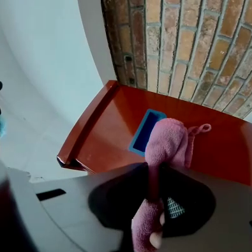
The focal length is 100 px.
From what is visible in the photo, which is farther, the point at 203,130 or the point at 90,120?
the point at 90,120

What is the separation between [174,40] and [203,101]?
0.30 meters

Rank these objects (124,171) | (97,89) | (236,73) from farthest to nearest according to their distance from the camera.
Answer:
(97,89), (236,73), (124,171)

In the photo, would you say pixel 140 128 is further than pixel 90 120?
No

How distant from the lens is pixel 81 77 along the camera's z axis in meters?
0.44

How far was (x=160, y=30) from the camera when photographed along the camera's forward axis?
21.7 cm

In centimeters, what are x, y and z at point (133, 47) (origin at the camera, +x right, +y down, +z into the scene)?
(1.0, -31.7, 32.4)

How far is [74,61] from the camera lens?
1.192ft

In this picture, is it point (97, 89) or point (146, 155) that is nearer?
point (146, 155)

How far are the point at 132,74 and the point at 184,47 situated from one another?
0.909ft

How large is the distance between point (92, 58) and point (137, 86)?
0.884 feet

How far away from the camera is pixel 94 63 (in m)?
0.32

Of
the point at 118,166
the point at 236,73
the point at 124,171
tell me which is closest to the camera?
the point at 124,171

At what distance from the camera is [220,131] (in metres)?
0.11

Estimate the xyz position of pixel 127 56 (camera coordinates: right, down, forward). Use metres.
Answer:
(-0.008, -0.305, 0.372)

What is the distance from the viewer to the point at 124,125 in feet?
0.53

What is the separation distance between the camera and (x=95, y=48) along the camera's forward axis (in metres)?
0.29

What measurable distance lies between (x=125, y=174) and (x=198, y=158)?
104 mm

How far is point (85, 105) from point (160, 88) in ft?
1.80

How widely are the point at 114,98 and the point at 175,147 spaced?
0.15 metres

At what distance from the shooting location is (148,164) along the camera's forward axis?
100mm

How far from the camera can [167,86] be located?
0.39 meters

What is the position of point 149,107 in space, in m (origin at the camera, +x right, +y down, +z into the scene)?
(0.042, -0.032, 0.168)
